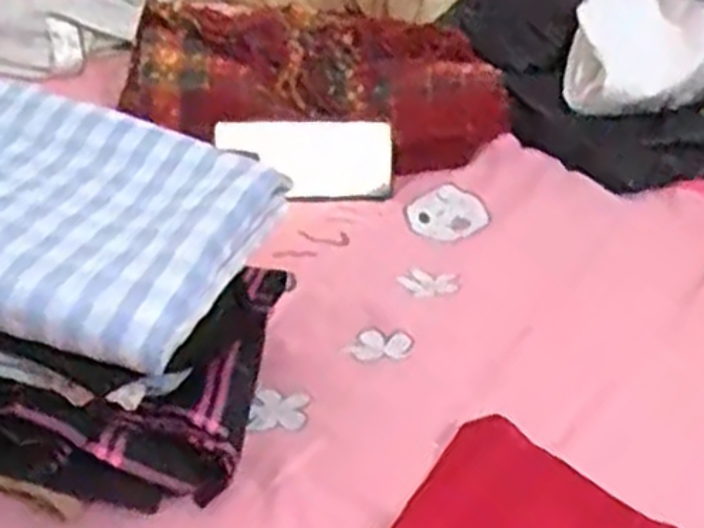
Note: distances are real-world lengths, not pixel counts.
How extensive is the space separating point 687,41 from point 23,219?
2.309 ft

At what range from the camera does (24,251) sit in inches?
18.73

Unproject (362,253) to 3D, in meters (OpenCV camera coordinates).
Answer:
(0.008, -0.008, 0.740)

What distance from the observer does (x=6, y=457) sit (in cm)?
51.6

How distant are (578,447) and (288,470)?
0.539ft

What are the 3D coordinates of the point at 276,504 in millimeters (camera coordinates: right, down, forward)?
(-40, 125, 498)

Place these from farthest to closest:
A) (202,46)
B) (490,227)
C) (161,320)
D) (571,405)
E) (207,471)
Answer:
1. (202,46)
2. (490,227)
3. (571,405)
4. (207,471)
5. (161,320)

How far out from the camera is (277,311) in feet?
2.166

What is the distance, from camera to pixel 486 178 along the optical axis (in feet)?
2.818

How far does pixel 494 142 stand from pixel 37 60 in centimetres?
48.8

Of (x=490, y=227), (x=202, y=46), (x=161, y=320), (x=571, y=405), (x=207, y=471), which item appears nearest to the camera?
(x=161, y=320)

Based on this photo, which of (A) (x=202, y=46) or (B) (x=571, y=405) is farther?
(A) (x=202, y=46)

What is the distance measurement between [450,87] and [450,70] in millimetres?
19

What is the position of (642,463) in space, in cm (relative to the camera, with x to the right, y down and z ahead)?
(16.2, 11.2, 53.9)

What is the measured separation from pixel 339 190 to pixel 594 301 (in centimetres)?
25.1

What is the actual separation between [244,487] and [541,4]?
684mm

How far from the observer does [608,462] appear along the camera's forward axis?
0.537m

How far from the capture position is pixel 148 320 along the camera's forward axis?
44.4 centimetres

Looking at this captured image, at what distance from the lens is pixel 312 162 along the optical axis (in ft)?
2.746

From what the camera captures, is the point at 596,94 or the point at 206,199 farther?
the point at 596,94

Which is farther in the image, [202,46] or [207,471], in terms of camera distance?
[202,46]

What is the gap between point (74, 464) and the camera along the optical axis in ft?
1.613

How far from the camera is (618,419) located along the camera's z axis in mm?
573
